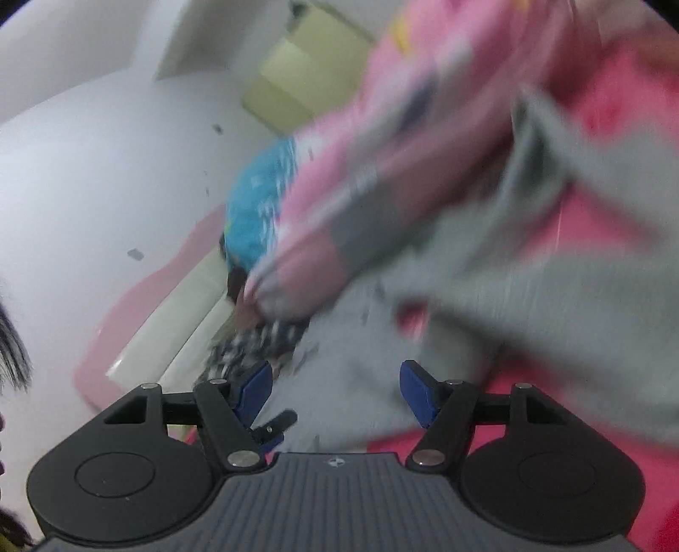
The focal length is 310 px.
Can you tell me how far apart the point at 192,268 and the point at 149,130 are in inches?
42.58

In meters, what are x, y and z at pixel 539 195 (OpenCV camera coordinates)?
(0.237, -0.114, 0.304)

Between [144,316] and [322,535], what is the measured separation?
1379mm

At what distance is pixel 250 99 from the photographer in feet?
6.625

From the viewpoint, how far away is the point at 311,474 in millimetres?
54

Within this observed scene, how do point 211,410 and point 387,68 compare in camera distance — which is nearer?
point 211,410

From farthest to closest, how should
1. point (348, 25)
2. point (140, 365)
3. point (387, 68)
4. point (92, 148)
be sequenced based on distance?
point (348, 25) → point (92, 148) → point (140, 365) → point (387, 68)

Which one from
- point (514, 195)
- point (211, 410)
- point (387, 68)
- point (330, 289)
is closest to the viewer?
point (211, 410)

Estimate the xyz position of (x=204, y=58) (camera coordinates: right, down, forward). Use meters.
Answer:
(-1.207, -2.151, 2.137)

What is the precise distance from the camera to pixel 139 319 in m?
1.140

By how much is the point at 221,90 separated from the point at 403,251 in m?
2.478

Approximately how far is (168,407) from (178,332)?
1.268 metres

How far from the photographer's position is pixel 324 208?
0.584 meters

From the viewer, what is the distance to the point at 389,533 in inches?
1.54

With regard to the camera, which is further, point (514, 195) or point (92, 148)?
point (92, 148)

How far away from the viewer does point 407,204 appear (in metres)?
0.520

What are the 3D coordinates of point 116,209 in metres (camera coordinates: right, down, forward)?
(-1.116, -0.424, 1.287)

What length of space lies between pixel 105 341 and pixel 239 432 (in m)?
1.317

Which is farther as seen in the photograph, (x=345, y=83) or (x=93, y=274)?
(x=345, y=83)

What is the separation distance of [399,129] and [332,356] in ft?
1.230

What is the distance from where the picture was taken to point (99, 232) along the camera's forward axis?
1191 millimetres

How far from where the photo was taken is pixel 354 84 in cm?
183.5

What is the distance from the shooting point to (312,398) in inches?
16.99
